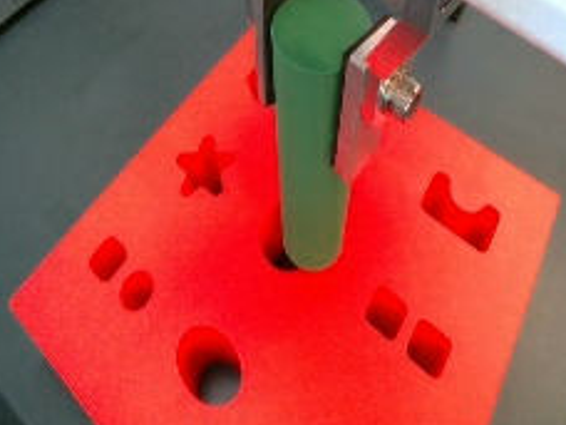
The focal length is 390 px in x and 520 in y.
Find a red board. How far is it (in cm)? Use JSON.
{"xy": [388, 364], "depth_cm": 19.2}
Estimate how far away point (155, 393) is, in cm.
18.9
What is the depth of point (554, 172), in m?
0.296
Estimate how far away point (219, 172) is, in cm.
27.2
